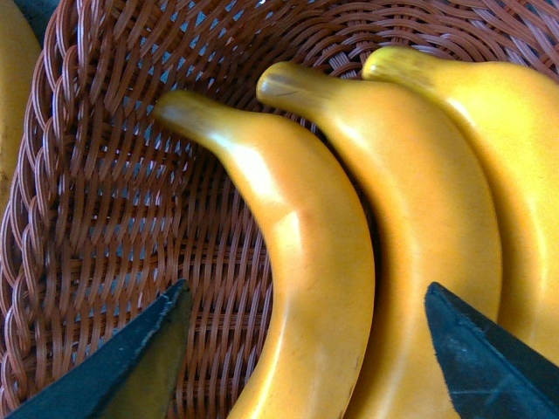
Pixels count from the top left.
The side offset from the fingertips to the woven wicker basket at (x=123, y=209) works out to seventy-one millimetres left.
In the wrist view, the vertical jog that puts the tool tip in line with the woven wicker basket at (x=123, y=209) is one millimetre up.
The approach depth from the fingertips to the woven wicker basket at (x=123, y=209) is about forty-six millimetres.
